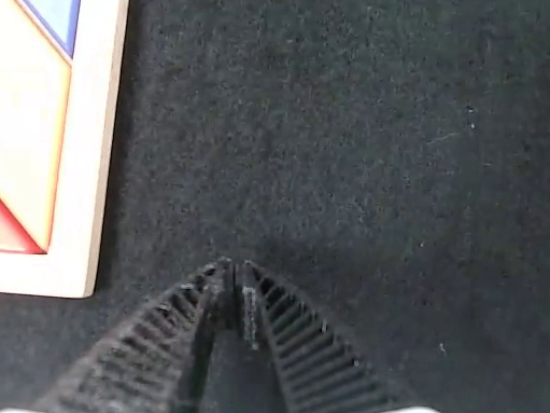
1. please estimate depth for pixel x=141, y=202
135 millimetres
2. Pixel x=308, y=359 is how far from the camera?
94 millimetres
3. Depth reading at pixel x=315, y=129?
140 millimetres
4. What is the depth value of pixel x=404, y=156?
141 millimetres
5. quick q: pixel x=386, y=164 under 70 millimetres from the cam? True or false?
False
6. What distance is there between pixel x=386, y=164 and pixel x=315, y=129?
23 millimetres
